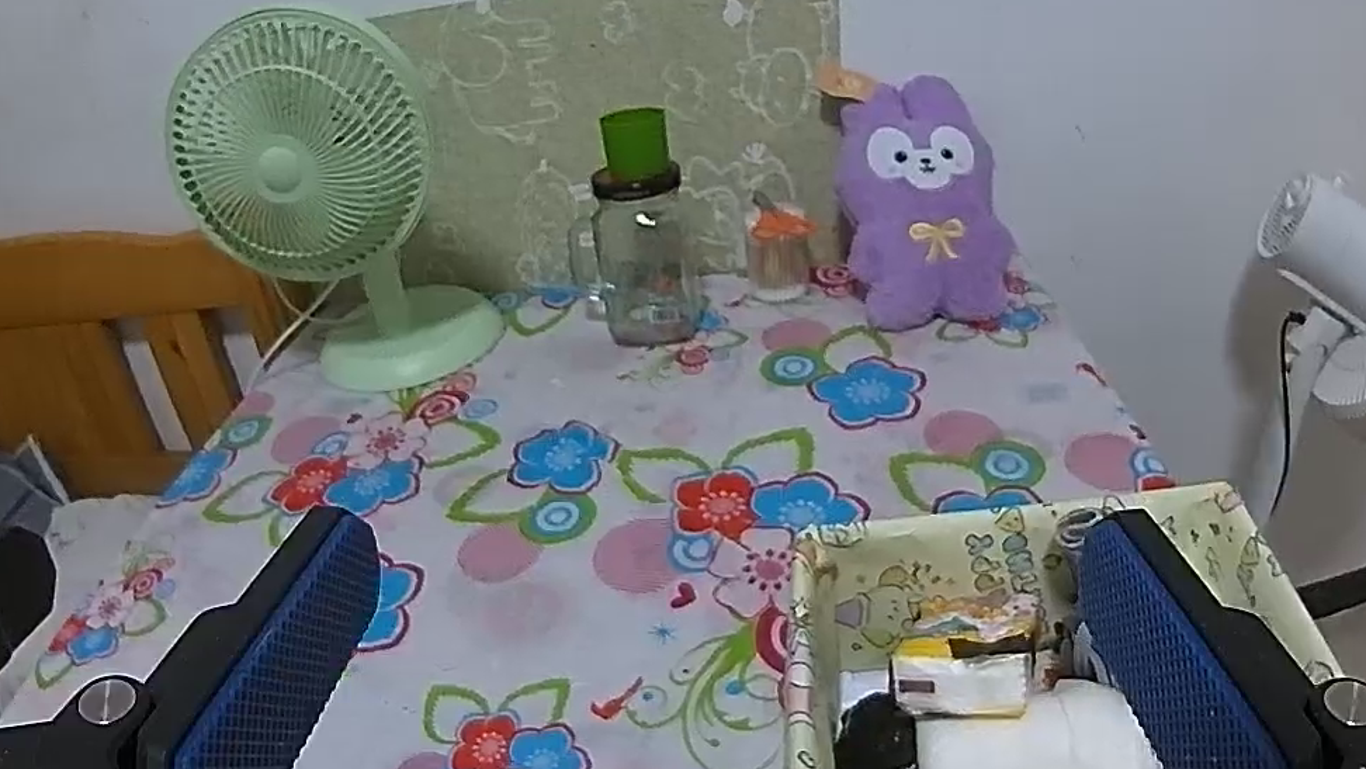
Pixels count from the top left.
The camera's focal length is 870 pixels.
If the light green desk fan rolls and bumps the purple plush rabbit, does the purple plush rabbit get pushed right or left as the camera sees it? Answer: right
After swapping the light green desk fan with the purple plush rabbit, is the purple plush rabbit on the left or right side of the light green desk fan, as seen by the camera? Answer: left
